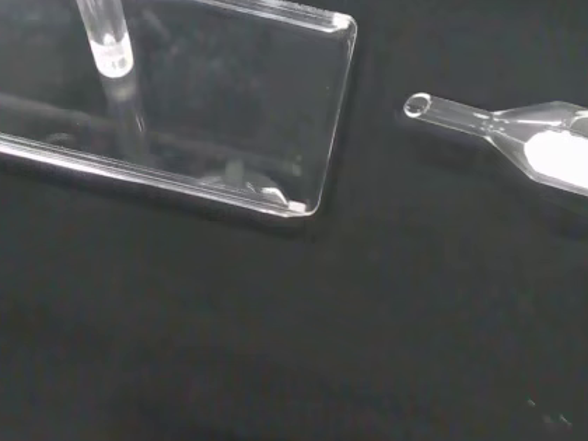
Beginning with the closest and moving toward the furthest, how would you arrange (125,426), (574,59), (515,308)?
(125,426), (515,308), (574,59)

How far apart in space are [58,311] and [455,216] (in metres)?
0.17

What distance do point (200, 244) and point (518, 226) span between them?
0.13m

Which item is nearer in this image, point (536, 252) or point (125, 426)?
point (125, 426)

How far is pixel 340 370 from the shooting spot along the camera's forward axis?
13.51 inches

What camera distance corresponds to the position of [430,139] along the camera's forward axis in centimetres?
37.4

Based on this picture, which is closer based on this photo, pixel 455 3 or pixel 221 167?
pixel 221 167

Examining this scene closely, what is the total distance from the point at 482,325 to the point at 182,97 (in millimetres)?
158

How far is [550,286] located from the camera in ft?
1.18

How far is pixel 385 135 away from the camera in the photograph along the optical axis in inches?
14.66

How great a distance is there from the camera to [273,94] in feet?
1.22

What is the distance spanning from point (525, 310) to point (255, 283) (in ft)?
0.36

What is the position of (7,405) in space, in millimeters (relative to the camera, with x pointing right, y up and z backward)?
(-109, -70, -328)

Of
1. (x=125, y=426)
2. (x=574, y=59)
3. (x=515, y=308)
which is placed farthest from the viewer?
(x=574, y=59)

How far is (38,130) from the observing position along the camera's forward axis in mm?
358

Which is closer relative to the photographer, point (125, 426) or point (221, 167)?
point (125, 426)

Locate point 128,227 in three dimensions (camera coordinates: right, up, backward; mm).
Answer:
(-68, -3, -351)

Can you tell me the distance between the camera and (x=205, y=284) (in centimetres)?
34.7

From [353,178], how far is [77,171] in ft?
0.38

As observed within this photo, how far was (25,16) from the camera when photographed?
37.2cm

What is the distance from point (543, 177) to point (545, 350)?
7.3 cm

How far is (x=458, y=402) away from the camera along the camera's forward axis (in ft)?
1.13

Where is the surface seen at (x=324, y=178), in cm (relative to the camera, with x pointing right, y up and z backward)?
(1.3, 1.8, -36.2)
